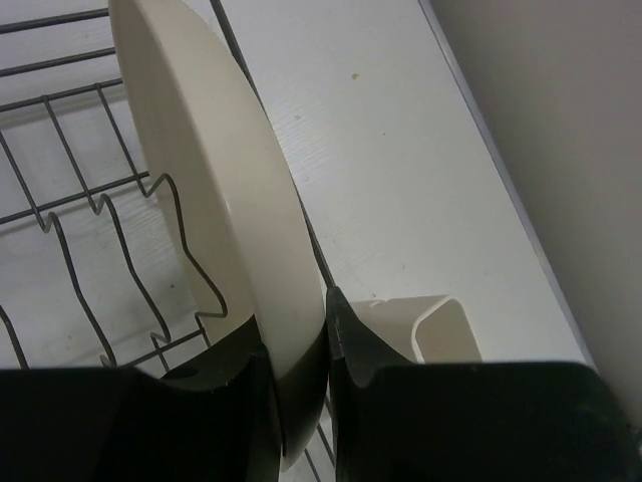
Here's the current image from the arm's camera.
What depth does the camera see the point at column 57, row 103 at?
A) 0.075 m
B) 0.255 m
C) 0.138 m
B)
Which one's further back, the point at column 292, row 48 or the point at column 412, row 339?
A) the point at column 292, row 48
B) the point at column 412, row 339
A)
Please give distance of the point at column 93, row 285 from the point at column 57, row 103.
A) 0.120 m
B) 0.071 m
A)
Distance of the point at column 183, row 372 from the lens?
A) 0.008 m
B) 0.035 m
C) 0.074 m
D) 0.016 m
C)
